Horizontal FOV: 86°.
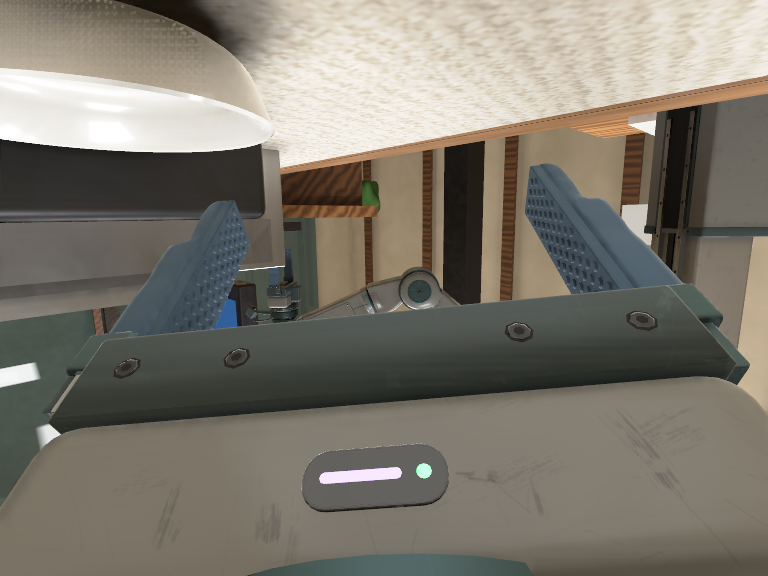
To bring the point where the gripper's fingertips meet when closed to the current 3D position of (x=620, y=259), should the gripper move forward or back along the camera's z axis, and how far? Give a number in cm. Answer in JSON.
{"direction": "back", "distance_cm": 5.8}

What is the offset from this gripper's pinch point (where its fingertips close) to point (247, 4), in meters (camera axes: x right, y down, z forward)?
(-0.058, -0.091, 0.018)

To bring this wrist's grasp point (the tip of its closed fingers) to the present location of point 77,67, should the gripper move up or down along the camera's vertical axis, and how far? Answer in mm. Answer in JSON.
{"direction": "up", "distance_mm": 39}

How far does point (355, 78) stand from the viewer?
276mm

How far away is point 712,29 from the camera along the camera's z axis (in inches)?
8.23

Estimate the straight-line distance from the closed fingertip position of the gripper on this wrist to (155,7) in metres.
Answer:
0.136

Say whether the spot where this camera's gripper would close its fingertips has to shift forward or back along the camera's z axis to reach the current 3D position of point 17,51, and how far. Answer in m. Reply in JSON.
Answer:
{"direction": "back", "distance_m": 0.033}

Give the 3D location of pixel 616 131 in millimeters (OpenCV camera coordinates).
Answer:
(892, -600, 1579)

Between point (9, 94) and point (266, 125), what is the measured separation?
145 mm

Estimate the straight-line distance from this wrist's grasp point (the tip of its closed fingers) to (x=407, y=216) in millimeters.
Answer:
4190

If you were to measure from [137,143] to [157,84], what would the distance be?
0.151m

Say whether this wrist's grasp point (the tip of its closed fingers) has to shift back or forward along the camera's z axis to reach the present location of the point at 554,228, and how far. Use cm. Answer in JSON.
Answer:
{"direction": "back", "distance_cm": 2.9}

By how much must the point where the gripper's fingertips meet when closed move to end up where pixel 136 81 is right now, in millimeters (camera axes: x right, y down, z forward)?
(-85, -39, -19)

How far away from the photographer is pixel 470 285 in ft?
8.771

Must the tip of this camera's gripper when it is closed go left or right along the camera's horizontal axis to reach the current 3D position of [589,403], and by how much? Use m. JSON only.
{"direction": "right", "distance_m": 0.030}

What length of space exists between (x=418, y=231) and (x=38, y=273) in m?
4.006

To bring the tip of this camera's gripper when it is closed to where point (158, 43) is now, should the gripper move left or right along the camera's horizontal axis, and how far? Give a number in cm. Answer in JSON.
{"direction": "left", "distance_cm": 8.2}

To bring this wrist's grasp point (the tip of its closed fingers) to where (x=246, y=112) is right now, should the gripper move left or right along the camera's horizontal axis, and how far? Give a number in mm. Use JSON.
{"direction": "left", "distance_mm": 60}

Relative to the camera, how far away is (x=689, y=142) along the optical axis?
687 mm

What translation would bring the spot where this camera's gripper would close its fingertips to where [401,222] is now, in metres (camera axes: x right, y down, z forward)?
(0.186, -0.661, 4.195)
